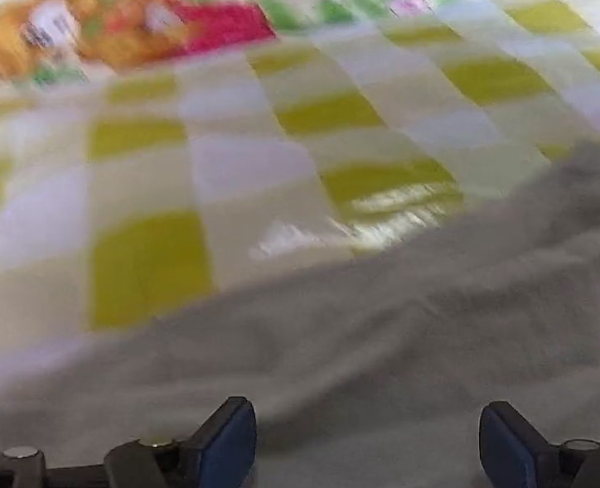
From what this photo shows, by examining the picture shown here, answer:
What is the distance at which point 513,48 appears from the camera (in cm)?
41.1

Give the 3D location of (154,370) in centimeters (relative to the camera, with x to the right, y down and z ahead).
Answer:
(-5.3, 4.5, 21.3)

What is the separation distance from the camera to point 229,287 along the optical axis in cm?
24.2

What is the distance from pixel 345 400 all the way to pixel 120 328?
10.2 centimetres

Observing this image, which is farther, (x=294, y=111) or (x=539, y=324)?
(x=294, y=111)

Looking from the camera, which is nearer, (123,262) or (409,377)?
(409,377)

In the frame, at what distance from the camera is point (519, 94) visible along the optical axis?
13.89 inches

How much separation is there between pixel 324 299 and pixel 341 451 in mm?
63

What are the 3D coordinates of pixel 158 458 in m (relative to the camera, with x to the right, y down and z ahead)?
(-0.025, 0.037, 0.100)

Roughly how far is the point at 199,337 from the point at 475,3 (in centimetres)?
42.8

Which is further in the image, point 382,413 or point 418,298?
point 418,298

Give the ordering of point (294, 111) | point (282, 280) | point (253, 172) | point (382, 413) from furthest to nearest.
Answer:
point (294, 111) > point (253, 172) > point (282, 280) > point (382, 413)

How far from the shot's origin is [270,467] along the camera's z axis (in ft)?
0.571

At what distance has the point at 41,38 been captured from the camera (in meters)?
0.610

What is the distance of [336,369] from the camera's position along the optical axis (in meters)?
0.195

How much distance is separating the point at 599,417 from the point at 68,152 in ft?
0.991

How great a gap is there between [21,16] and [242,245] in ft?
1.828

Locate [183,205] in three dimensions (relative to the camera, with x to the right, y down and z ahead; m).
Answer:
(-0.055, -0.018, 0.287)

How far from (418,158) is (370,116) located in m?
0.065

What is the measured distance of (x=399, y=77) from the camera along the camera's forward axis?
0.392 metres

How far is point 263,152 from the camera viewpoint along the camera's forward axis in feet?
1.023

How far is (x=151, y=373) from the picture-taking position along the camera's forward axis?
0.213m

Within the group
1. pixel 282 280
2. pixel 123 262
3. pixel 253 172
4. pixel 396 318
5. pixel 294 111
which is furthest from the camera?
pixel 294 111
